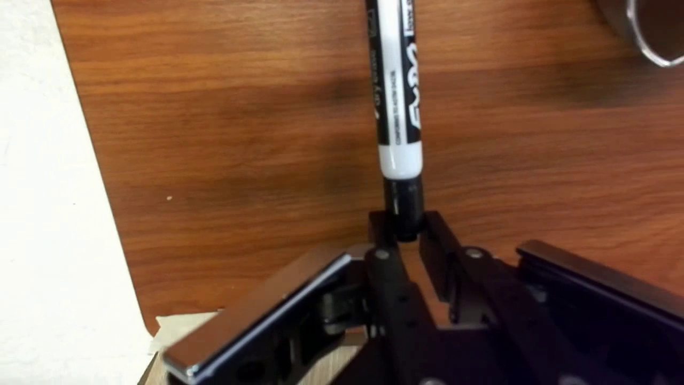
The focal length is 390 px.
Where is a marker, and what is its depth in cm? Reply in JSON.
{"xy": [402, 126], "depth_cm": 14.3}
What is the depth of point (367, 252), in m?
0.13
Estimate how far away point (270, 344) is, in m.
0.10
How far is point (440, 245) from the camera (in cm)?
13.9
